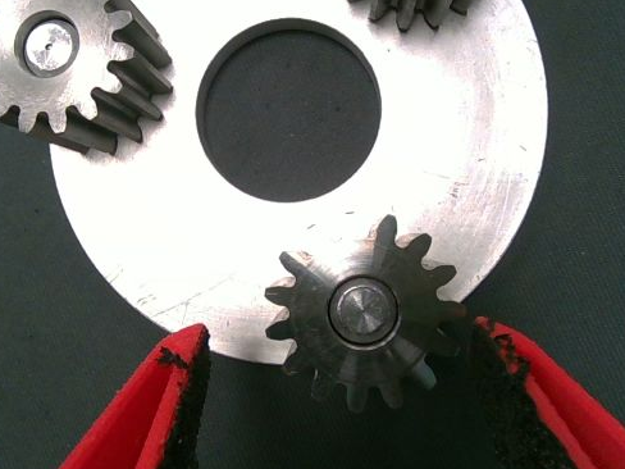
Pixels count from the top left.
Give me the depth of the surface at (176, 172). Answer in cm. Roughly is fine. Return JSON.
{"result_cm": 14}
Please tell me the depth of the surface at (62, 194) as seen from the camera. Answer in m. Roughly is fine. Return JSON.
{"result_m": 0.14}
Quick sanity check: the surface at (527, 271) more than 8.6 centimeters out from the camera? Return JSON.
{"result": true}
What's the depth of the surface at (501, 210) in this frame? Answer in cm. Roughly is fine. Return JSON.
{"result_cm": 13}
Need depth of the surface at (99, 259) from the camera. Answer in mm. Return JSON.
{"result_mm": 138}
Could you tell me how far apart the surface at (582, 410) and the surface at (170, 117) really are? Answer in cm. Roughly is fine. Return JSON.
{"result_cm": 12}
